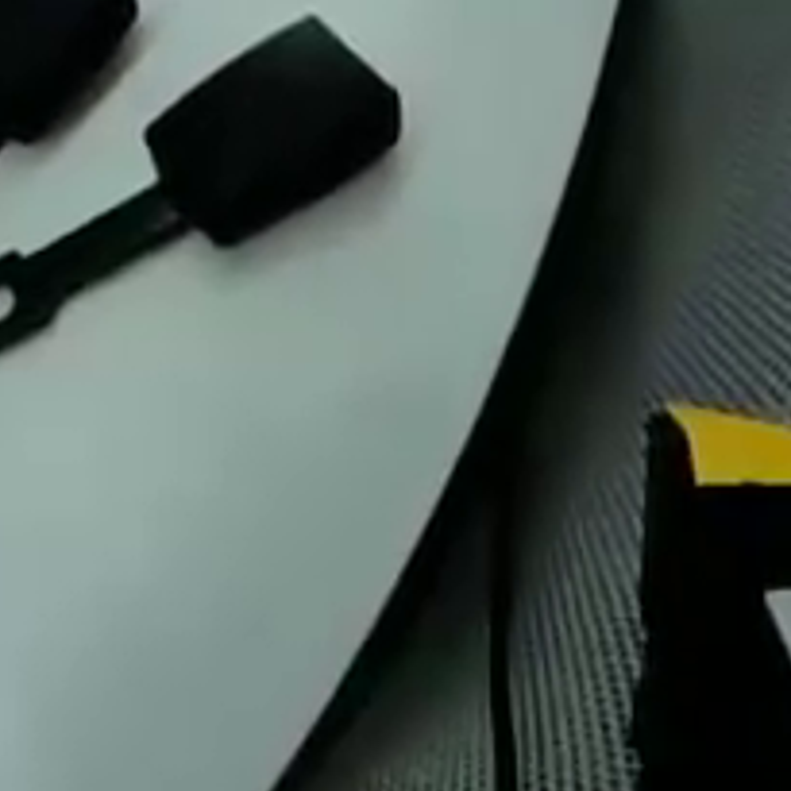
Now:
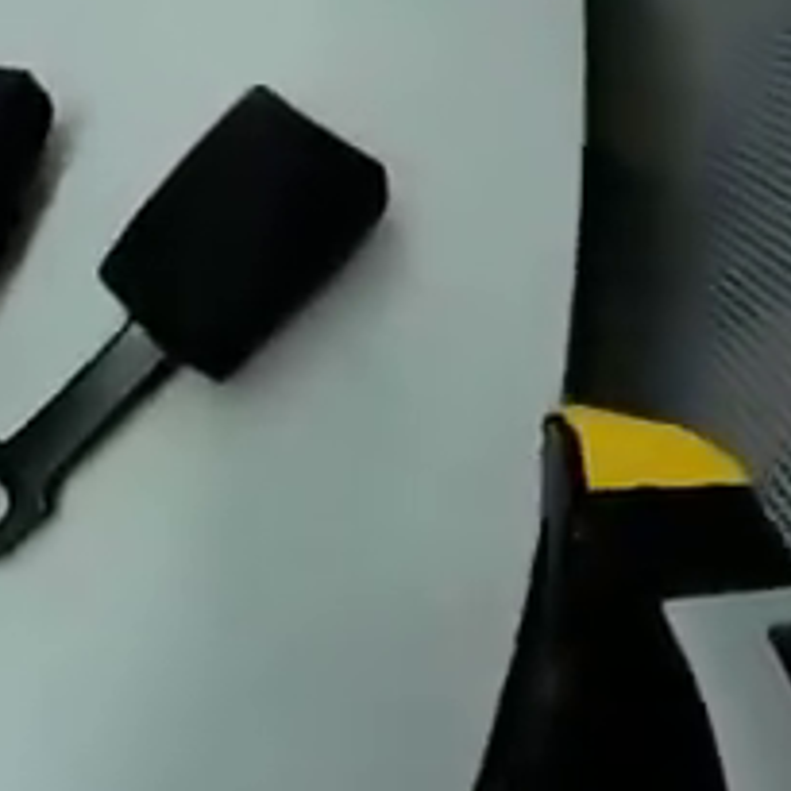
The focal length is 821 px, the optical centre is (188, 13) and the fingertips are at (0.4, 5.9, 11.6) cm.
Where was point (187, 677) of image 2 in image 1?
[131, 493]
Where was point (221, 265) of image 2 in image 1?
[249, 142]
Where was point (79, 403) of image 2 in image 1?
[96, 239]
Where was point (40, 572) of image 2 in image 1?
[31, 373]
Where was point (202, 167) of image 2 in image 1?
[249, 69]
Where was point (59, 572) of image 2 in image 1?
[49, 376]
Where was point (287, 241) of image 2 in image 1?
[308, 142]
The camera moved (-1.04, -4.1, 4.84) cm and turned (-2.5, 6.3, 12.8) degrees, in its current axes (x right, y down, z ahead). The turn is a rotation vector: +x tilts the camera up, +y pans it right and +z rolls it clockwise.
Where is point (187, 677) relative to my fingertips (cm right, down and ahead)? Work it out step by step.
Same point in image 1: (131, 493)
Lens distortion: too large to triangulate
Estimated depth ≈ 16.5 cm
Right of the camera ≈ 0.0 cm
Down from the camera ≈ 17.5 cm
From the fingertips = (right, down, depth) − fingertips = (0.0, 17.5, 16.5) − (0.4, 5.9, 11.6) = (-0.4, 11.6, 4.9) cm
Between the fingers? no
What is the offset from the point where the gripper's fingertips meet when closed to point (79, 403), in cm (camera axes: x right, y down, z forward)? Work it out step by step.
Same point in image 1: (96, 239)
Lens distortion: too large to triangulate
Estimated depth ≈ 21.3 cm
Right of the camera ≈ -3.1 cm
Down from the camera ≈ 11.0 cm
From the fingertips = (right, down, depth) − fingertips = (-3.1, 11.0, 21.3) − (0.4, 5.9, 11.6) = (-3.5, 5.1, 9.7) cm
Between the fingers? no
